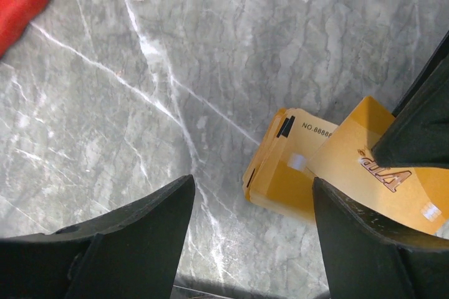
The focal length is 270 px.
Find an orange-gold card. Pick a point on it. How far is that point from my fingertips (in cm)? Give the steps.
Where the fingertips would meet: at (252, 182), depth ≈ 14.9 cm
Orange-gold card: at (417, 195), depth ≈ 15.6 cm
Forward = object depth - fingertip depth = 15.6 - 14.9 = 0.7 cm
Right of the fingertips ≈ 9.6 cm
Down from the fingertips ≈ 0.9 cm
Distance = √(forward² + right² + down²) = √(0.7² + 9.6² + 0.9²) = 9.7 cm
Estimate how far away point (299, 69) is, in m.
0.166
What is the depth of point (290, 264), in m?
0.182
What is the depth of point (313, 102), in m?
0.169
